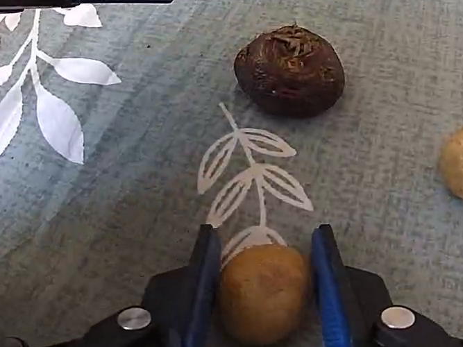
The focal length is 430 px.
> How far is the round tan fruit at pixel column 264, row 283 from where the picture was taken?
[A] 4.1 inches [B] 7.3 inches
A
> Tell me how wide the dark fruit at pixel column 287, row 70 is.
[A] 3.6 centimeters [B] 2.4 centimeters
A
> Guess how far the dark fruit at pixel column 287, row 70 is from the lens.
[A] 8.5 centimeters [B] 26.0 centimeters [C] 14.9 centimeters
C
